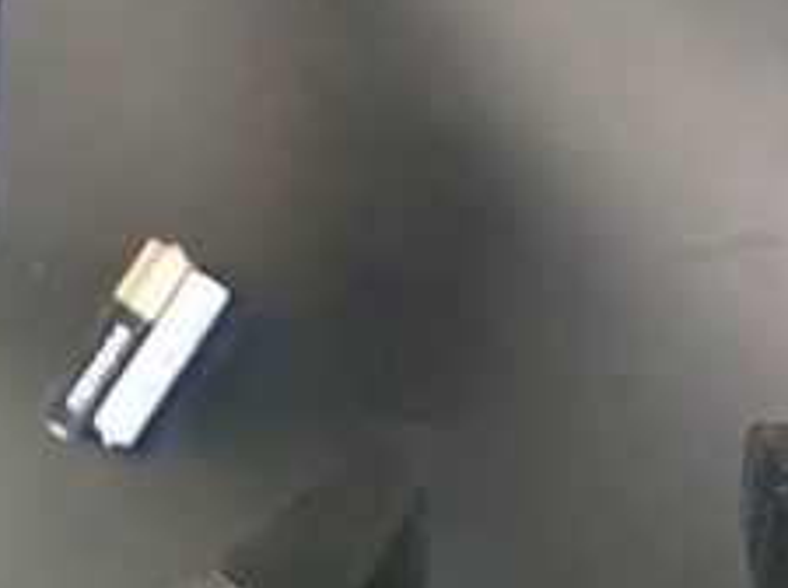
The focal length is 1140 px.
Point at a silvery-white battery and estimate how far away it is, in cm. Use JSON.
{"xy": [159, 316], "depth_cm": 25.9}
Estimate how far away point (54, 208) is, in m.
0.305
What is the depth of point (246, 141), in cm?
28.6
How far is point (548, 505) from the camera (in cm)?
22.0
